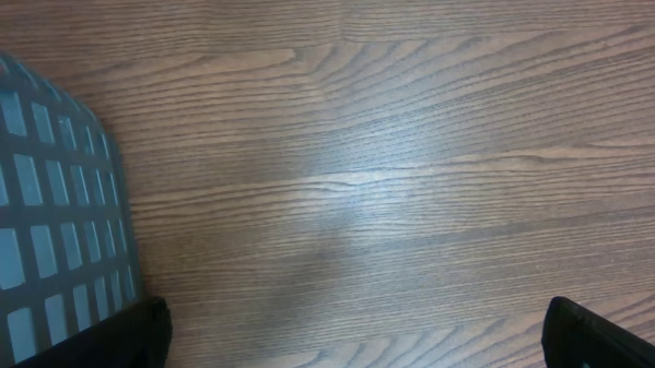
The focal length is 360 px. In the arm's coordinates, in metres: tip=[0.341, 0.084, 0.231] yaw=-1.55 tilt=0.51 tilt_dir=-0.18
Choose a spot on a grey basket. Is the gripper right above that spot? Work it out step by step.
Grey basket: at (60, 212)
Spot straight below the gripper: (321, 238)
Offset right in the image ≈ -0.152 m
Offset up in the image ≈ 0.025 m
Image right, in the arm's axes = (cos(yaw), sin(yaw)) = (cos(-1.55), sin(-1.55)) = (0.021, -1.000)
Image up, in the arm's axes = (-sin(yaw), cos(yaw)) = (1.000, 0.021)
Move = offset right · image right + offset up · image up = -0.152 · (0.021, -1.000) + 0.025 · (1.000, 0.021) = (0.022, 0.153) m
Target = tip + move = (0.341, 0.084) + (0.022, 0.153) = (0.363, 0.237) m
Length of the move = √(0.022² + 0.153²) = 0.155 m
Lined up (within 0.02 m)? 0.155 ≥ 0.02, so no
